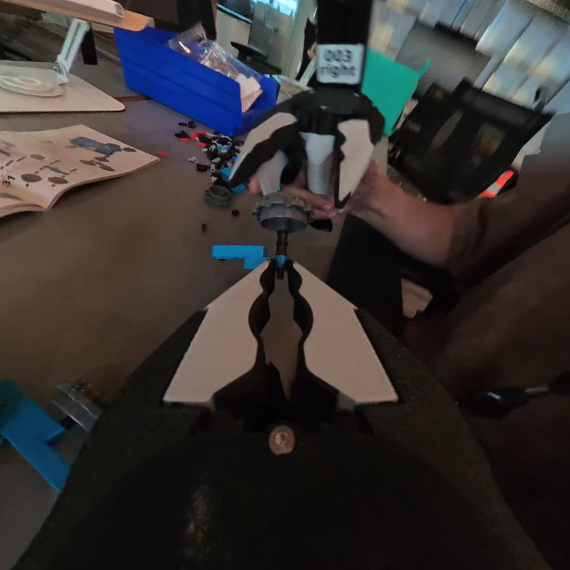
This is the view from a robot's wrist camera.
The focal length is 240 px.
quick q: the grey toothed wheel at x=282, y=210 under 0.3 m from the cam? yes
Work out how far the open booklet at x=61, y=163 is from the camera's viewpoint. approx. 27.9 cm
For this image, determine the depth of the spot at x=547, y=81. approx. 432.6 cm
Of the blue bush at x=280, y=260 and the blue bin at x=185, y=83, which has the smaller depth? the blue bush
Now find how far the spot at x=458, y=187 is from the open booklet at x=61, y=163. approx. 143.9 cm
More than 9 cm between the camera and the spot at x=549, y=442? yes
